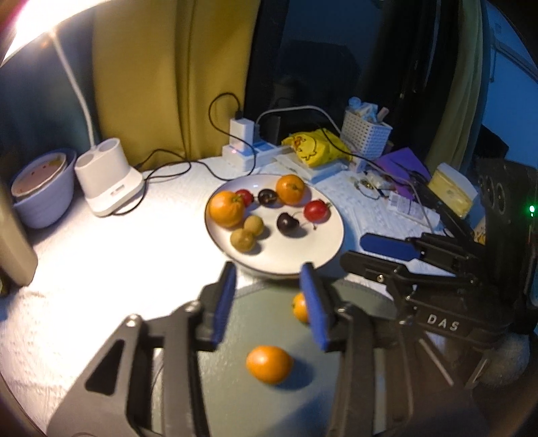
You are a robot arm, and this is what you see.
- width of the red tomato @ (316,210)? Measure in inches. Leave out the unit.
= 1.4
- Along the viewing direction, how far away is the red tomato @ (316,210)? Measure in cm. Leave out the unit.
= 27.6
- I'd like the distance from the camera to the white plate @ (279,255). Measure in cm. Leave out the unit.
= 24.0
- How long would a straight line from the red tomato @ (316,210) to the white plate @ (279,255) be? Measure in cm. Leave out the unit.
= 8.4
